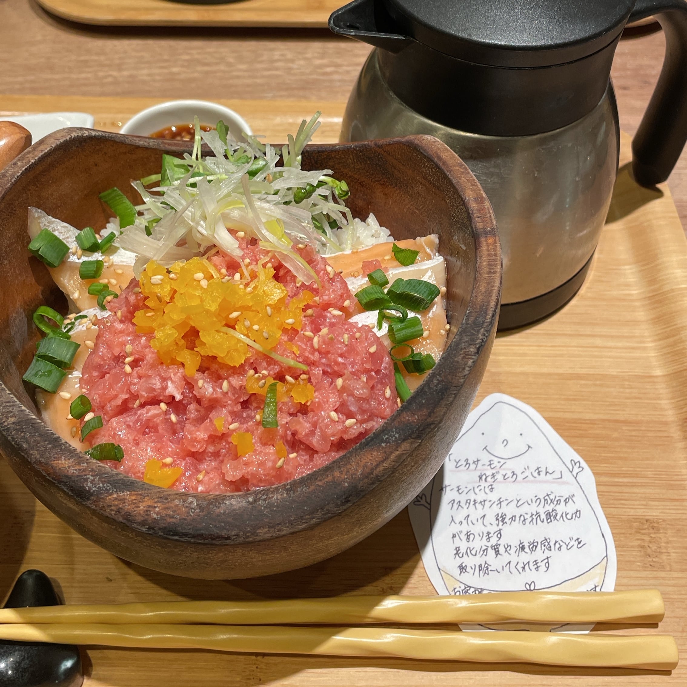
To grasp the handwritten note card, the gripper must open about 0.07 m.
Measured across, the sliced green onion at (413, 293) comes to 0.01 m.
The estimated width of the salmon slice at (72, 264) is 0.03 m.
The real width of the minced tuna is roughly 0.10 m.
